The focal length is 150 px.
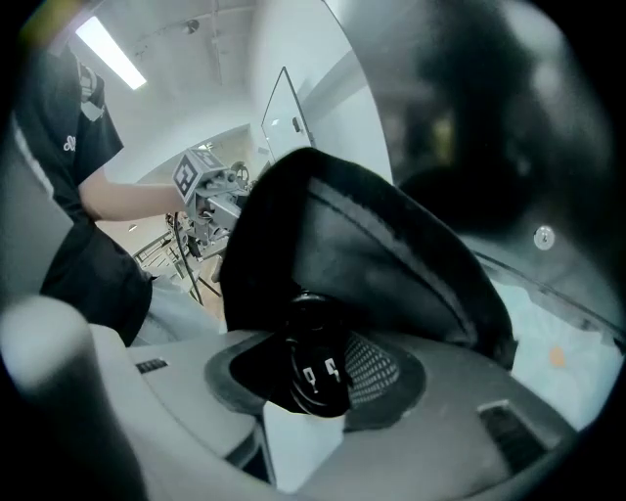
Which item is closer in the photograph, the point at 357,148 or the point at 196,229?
the point at 196,229

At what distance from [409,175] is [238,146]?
3.52 metres

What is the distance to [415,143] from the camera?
0.446 ft

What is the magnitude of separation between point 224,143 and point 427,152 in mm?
3512

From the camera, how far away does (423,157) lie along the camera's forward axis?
0.450ft

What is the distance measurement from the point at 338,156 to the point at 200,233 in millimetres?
1311

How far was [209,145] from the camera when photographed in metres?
2.17

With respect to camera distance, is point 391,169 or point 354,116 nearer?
point 391,169

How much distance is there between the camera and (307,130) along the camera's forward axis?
0.87 metres

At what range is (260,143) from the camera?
7.443 feet

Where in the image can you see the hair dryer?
(316,377)

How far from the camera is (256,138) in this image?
7.309 ft

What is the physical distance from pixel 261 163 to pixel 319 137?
2.42 metres

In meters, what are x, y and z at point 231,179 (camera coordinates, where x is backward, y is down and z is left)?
(-0.239, -0.126, 0.154)

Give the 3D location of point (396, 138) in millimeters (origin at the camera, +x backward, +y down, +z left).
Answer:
(-155, -146, -110)

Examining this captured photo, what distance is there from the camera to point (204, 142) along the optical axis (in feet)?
6.72

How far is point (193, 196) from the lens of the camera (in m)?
0.19

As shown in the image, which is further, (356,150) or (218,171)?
(356,150)
